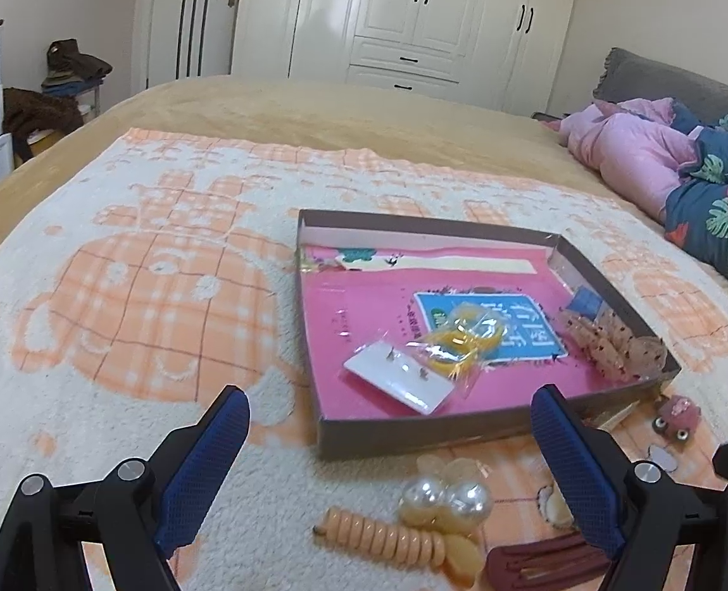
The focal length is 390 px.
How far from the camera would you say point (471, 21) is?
7.134ft

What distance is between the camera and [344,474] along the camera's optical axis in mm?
194

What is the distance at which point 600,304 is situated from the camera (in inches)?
13.27

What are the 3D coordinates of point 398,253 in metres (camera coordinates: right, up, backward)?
(0.034, 0.042, -0.386)

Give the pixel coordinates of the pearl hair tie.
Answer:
[448, 500]

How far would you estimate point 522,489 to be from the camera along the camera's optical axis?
0.642 feet

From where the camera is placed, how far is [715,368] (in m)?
0.301

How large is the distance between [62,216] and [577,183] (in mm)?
1010

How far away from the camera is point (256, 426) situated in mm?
211

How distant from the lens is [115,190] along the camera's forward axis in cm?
40.4

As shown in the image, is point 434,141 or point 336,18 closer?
point 434,141

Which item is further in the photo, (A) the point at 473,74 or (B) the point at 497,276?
(A) the point at 473,74

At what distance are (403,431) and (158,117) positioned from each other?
0.855m

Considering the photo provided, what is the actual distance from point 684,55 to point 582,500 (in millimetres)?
2485

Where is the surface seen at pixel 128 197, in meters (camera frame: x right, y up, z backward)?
(-0.283, 0.114, -0.394)

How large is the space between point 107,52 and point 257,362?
10.044ft

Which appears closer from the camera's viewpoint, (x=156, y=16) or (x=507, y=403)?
(x=507, y=403)

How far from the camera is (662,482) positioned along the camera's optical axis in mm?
58

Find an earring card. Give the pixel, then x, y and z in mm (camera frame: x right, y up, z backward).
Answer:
[397, 383], at (21, -55, -237)

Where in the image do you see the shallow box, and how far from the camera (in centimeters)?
[439,434], 20.2 centimeters
